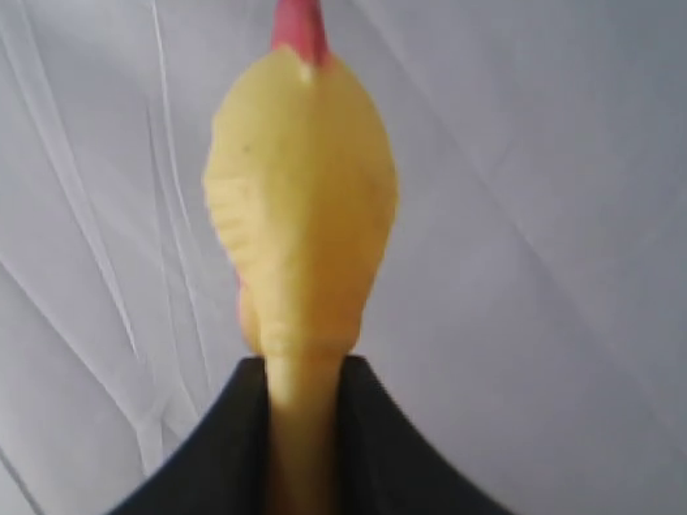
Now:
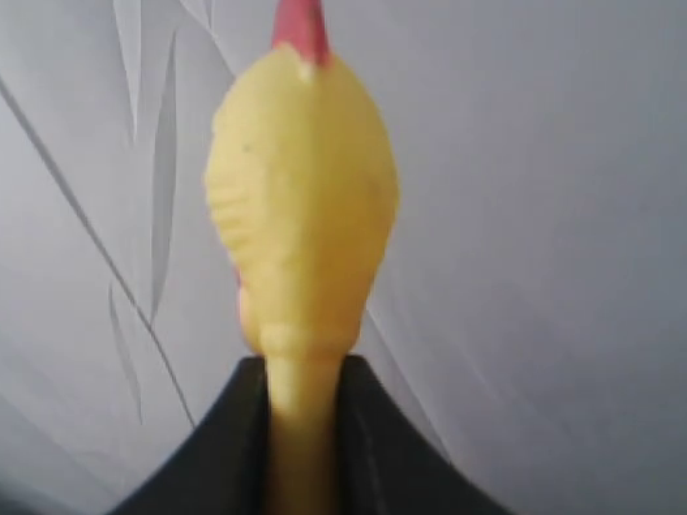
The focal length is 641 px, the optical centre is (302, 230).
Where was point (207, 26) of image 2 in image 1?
hidden
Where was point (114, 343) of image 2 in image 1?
out of view
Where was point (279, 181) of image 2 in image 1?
moved
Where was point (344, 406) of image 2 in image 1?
on the gripper
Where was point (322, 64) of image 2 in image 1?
moved
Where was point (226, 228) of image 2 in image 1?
moved
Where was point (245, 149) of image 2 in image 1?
moved
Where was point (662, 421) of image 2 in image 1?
out of view
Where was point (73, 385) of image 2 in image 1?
out of view
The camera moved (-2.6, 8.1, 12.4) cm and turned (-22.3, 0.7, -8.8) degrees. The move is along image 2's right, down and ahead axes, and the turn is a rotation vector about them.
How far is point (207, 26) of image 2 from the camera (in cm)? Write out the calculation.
Match in image 1: hidden, so can't triangulate
Depth ~ 32.2 cm
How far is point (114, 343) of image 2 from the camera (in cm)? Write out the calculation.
Match in image 1: out of view, so can't triangulate
Depth ~ 45.2 cm
